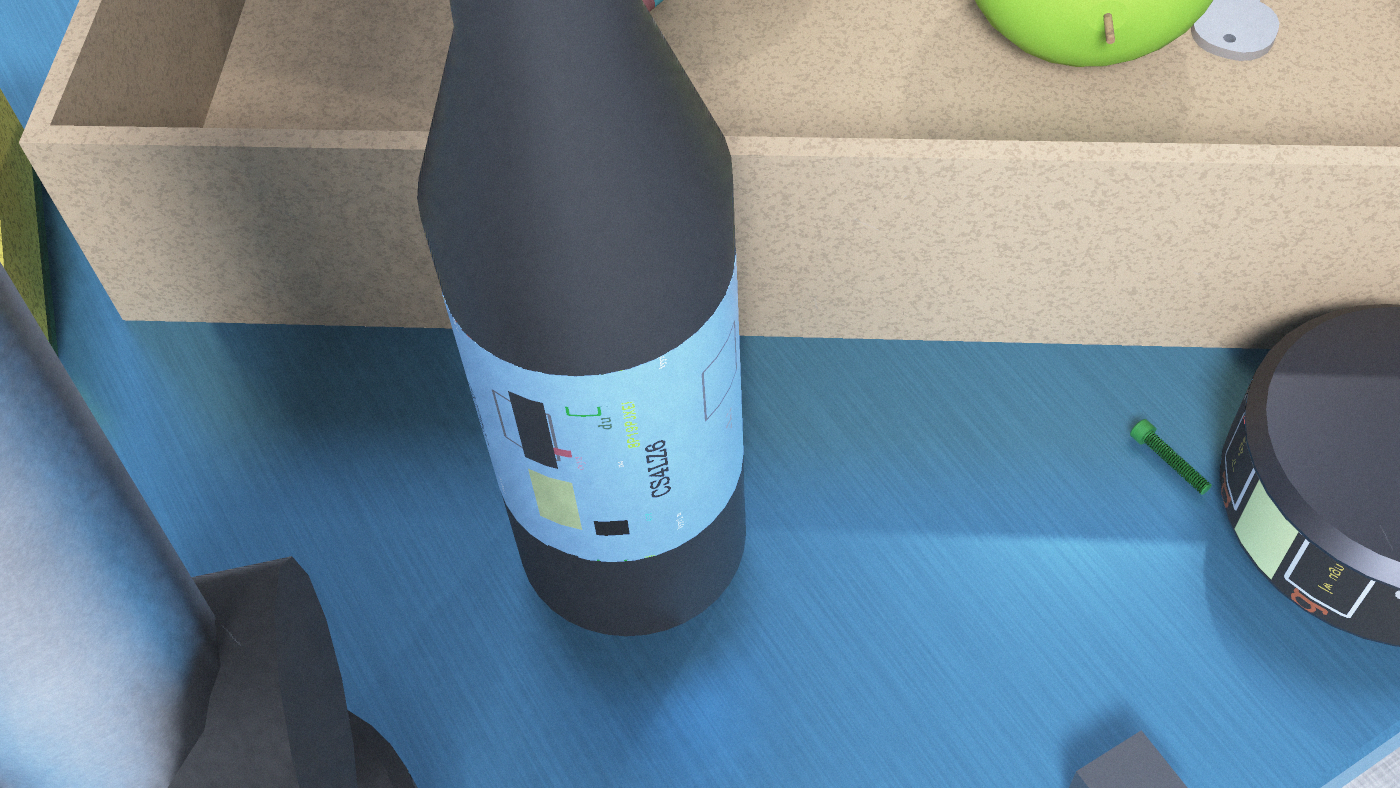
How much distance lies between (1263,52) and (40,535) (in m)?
0.412

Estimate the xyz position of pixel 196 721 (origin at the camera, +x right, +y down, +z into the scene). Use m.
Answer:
(-0.081, 0.053, 0.246)

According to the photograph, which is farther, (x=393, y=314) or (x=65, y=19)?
(x=65, y=19)

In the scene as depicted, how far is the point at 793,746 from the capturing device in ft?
1.209

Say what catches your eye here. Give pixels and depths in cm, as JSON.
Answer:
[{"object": "bolt", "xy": [1168, 455], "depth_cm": 40.5}]

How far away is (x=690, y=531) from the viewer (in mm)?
353

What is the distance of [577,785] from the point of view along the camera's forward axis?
0.365 m

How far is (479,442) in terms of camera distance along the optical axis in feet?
1.384

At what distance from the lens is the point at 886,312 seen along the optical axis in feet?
1.395

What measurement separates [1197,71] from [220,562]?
1.086ft

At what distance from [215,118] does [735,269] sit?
255 millimetres

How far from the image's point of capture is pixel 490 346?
29.4cm

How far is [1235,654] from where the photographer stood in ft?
1.237

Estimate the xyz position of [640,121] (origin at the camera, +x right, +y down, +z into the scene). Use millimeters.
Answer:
(-10, -46, 259)

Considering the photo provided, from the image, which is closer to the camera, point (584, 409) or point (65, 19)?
point (584, 409)

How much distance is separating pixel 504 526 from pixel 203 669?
16.3 centimetres

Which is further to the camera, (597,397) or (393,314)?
(393,314)

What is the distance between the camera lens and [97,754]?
0.759ft
